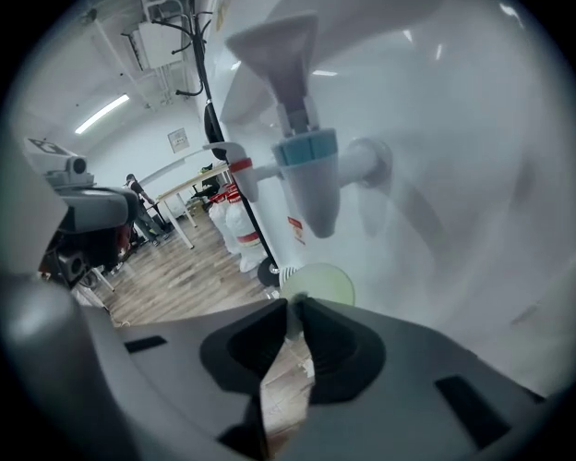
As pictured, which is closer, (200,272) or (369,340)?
(369,340)

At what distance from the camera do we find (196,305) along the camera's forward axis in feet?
3.19

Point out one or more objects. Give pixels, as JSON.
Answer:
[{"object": "pale green cup", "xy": [320, 283]}]

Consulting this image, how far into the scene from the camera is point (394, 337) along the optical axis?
0.04 metres

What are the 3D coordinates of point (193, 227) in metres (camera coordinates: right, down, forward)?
(-1.723, -0.048, 2.286)

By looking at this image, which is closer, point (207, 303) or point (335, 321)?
point (335, 321)

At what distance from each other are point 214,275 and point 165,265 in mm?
1114

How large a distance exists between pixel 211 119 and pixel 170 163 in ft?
11.98

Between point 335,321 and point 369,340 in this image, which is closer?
point 369,340

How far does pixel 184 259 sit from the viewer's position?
1.56m

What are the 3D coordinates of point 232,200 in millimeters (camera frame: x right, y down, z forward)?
(-393, -207, 938)

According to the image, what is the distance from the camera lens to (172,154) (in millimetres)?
2685

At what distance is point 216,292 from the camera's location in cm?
102.6

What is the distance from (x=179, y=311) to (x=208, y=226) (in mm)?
1428

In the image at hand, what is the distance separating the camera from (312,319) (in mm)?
88

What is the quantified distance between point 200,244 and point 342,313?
2054 millimetres

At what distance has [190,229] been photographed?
2.28 meters

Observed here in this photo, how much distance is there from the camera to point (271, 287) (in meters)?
0.80
